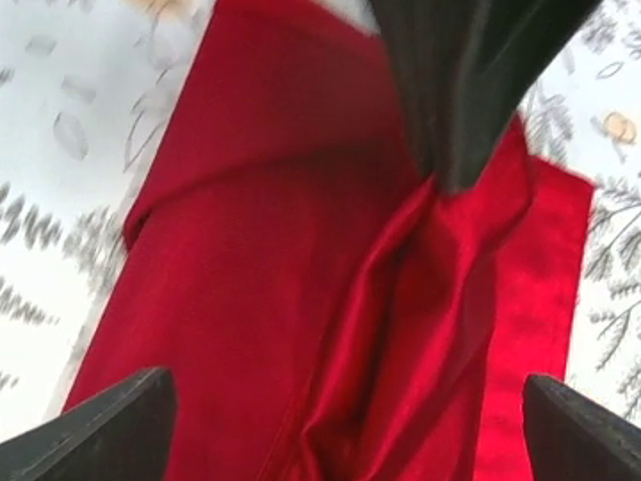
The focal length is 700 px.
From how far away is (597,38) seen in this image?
0.855 feet

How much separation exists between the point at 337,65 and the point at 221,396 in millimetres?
103

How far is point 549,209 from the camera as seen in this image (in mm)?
235

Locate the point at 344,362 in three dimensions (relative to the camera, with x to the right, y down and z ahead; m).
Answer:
(0.007, 0.034, 0.191)

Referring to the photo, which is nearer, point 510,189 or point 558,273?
point 510,189

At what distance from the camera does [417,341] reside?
186mm

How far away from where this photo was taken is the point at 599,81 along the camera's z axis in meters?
0.26

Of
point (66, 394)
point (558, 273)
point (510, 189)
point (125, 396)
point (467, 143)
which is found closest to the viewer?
point (125, 396)

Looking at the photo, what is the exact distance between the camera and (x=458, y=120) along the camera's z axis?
14.9 centimetres

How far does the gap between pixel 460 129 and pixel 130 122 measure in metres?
0.10

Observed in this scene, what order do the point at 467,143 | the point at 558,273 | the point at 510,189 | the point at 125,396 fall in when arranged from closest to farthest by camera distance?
the point at 125,396 < the point at 467,143 < the point at 510,189 < the point at 558,273

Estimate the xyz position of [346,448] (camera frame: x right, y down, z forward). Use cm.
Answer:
(0.7, 5.7, 18.8)

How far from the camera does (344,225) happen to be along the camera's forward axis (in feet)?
0.68

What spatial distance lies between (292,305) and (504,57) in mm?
88

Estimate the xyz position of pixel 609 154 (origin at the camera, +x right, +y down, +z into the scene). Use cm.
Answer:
(10.4, -3.1, 25.0)

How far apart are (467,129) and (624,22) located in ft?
0.50

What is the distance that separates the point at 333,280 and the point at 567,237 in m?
0.09

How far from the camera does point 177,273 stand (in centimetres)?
18.9

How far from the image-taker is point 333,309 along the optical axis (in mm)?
201

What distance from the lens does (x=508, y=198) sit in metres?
0.20

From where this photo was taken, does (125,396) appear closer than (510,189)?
Yes

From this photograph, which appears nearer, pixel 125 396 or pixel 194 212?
pixel 125 396

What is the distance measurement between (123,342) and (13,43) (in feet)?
0.28
